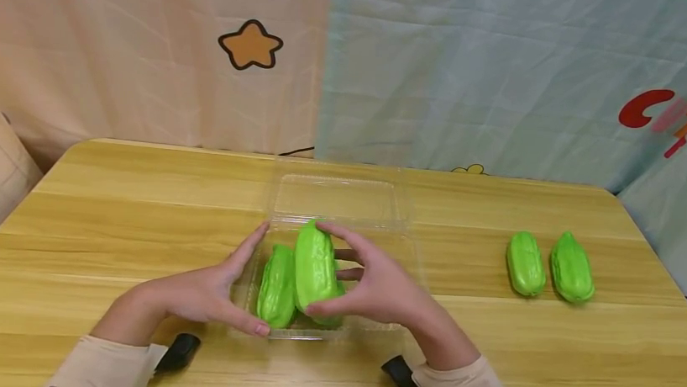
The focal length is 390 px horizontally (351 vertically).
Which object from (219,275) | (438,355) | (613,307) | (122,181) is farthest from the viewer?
(122,181)

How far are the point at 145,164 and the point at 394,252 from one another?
43.2 cm

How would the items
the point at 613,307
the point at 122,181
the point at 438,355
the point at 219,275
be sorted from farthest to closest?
the point at 122,181
the point at 613,307
the point at 219,275
the point at 438,355

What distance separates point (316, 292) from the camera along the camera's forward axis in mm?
416

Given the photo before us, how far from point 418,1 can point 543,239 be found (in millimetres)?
456

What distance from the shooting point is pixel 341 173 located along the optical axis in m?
0.694

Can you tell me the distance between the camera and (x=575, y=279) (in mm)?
530

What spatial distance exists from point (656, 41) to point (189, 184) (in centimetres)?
75.1

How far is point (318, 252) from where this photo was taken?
0.436 metres

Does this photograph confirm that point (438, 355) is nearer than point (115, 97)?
Yes

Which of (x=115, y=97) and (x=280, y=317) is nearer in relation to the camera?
(x=280, y=317)

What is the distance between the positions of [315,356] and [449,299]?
0.198 metres

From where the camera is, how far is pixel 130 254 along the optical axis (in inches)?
21.79

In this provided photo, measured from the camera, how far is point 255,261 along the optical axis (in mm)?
502

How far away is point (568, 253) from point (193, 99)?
644 millimetres

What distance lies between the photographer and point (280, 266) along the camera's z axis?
0.496m

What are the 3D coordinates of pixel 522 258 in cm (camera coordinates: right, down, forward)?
(26.1, 10.4, 55.0)

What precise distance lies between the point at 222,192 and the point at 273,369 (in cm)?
30.8

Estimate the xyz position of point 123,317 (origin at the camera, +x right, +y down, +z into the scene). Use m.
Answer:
(-0.204, 0.127, 0.387)

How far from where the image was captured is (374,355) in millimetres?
477

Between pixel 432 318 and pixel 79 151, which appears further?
pixel 79 151

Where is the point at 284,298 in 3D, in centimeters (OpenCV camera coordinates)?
(-6.8, 13.5, 46.8)

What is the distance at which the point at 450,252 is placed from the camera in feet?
1.952
